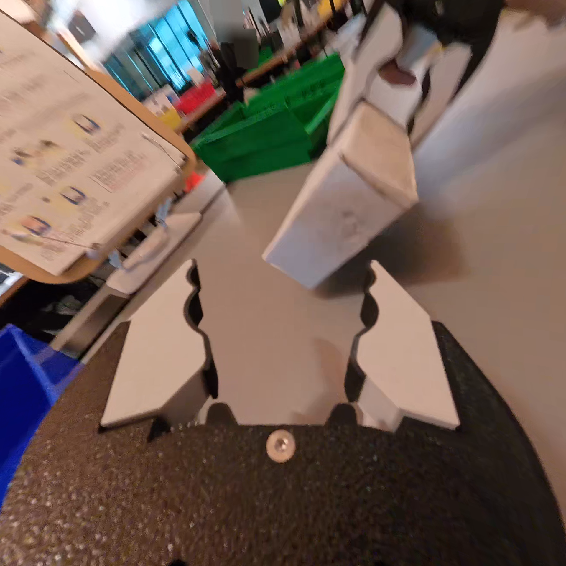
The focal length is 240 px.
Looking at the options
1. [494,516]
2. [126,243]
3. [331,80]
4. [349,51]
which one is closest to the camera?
[494,516]

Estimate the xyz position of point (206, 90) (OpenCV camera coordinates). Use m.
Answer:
(-0.624, -1.571, 1.936)

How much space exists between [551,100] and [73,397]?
1.476 feet

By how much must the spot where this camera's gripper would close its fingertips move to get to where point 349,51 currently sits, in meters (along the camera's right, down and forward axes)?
(0.251, -0.857, 0.740)

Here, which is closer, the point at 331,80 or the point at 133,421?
the point at 133,421

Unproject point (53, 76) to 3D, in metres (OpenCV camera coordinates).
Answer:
(-0.363, -0.327, 0.375)

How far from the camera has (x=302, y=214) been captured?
0.166 metres

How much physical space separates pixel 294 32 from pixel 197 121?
8.034 feet

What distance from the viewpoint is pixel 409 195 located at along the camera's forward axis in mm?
139

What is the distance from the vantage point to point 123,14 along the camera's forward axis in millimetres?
4701

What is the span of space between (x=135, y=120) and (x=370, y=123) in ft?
1.442

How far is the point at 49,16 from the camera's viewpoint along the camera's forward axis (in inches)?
151.58

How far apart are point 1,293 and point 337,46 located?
1.912m

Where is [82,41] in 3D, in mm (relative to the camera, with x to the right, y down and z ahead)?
(-4106, -4938, 4860)

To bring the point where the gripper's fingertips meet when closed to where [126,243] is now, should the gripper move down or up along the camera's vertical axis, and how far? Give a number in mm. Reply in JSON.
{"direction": "up", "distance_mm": 390}

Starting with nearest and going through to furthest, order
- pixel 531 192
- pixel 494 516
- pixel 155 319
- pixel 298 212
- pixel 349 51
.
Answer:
pixel 494 516
pixel 155 319
pixel 298 212
pixel 531 192
pixel 349 51

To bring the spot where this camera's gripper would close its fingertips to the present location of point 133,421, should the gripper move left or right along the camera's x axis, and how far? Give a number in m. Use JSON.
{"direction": "left", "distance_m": 0.037}

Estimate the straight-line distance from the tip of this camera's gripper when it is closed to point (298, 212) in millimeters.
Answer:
39

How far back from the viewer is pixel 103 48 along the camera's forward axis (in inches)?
194.11

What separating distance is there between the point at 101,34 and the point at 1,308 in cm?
671.4

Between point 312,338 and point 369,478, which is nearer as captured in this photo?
point 369,478

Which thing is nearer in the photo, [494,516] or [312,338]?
[494,516]

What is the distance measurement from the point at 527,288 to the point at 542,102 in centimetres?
25.1

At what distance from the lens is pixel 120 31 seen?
4829 millimetres

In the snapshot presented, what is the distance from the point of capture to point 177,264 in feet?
1.405

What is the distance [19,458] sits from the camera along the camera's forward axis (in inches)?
11.56

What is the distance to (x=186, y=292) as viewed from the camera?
0.102 m
